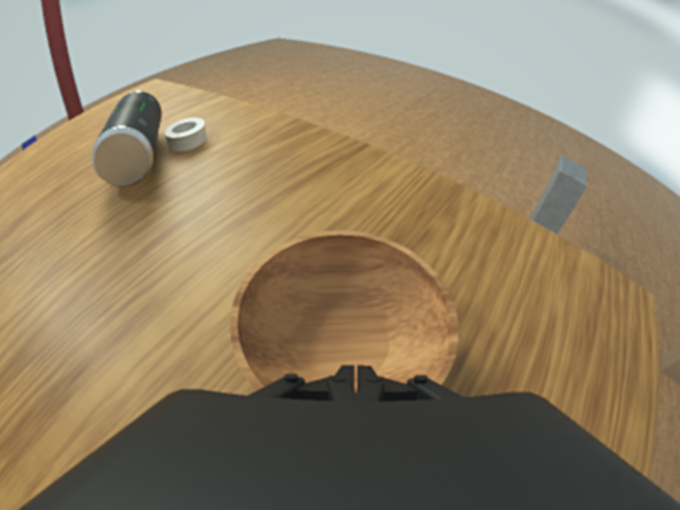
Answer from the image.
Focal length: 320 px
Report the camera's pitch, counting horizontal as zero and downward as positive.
~48°
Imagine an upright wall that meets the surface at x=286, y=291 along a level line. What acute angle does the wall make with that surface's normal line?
~39°
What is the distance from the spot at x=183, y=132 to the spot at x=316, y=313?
~29.4 cm
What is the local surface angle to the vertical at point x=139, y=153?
~0°
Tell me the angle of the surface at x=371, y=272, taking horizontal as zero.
~42°
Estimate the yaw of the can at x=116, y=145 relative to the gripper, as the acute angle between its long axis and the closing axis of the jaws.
~65°
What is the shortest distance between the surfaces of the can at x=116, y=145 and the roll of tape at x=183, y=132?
~0.8 cm
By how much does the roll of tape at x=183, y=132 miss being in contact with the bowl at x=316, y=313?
~22.0 cm
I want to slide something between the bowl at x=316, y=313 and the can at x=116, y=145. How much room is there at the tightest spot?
~18.9 cm
